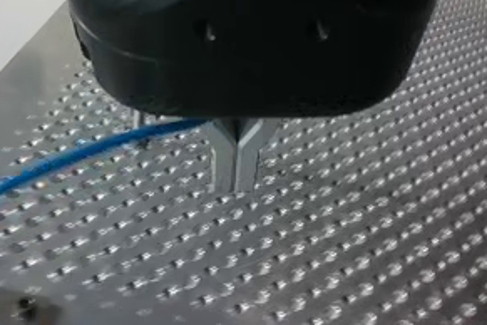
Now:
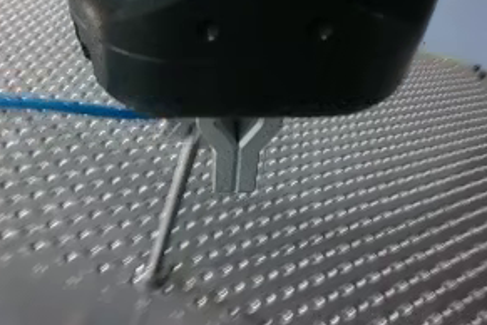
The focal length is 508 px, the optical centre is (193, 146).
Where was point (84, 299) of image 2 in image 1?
out of view
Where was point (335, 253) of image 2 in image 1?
out of view
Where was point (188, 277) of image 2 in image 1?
out of view
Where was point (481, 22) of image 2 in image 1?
out of view
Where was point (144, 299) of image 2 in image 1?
out of view
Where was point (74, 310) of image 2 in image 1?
out of view
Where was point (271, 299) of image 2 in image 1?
out of view
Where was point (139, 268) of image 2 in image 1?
out of view
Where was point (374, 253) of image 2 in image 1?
out of view
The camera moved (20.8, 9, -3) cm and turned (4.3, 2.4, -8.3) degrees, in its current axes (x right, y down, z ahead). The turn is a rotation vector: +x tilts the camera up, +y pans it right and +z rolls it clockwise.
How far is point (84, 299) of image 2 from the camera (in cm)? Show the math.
In image 1: out of view, so can't triangulate
Depth by eye ≈ 27.5 cm
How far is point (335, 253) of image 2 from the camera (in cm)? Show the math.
In image 1: out of view, so can't triangulate
Depth by eye ≈ 36.0 cm
